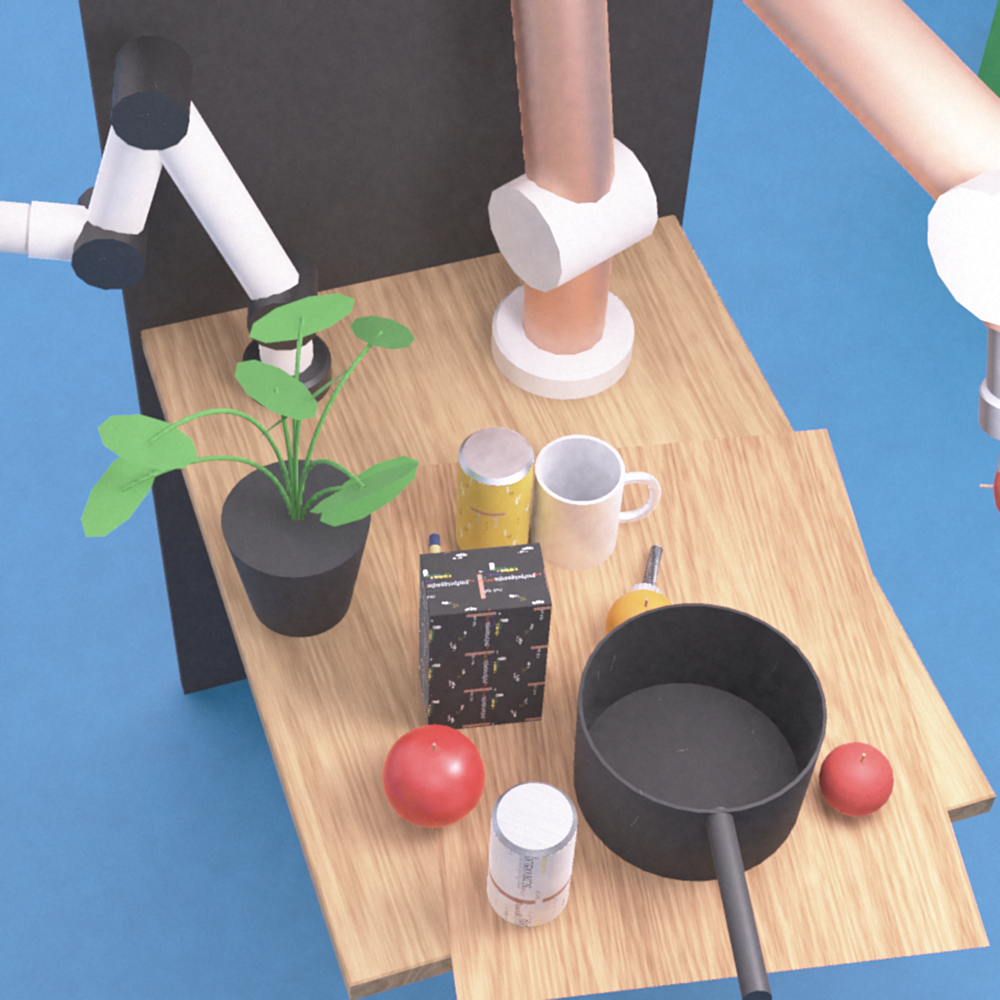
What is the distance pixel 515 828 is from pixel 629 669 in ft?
0.782

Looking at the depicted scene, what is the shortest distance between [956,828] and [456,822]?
3.214 feet

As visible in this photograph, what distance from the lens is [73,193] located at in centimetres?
313.3

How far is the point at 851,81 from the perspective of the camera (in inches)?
59.70

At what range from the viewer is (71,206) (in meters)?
1.881

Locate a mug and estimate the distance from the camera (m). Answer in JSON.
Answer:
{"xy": [582, 480], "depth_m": 1.944}

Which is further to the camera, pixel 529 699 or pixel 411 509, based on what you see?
pixel 411 509

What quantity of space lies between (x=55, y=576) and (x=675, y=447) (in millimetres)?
1007

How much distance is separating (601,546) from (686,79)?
0.490 meters

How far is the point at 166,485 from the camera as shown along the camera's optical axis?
228.3 cm

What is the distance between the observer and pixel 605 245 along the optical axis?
6.308ft

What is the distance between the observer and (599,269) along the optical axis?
1.966 metres

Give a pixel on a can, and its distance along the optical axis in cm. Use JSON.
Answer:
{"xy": [494, 489], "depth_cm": 183.7}

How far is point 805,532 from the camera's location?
77.26 inches

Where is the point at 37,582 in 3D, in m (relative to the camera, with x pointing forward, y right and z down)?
(2.692, -0.585, 0.104)

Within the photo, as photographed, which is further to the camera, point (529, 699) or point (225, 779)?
point (225, 779)

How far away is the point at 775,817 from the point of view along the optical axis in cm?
168.4

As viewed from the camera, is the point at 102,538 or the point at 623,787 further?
the point at 102,538

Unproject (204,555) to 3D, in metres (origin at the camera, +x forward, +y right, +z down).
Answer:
(2.397, -0.333, 0.063)
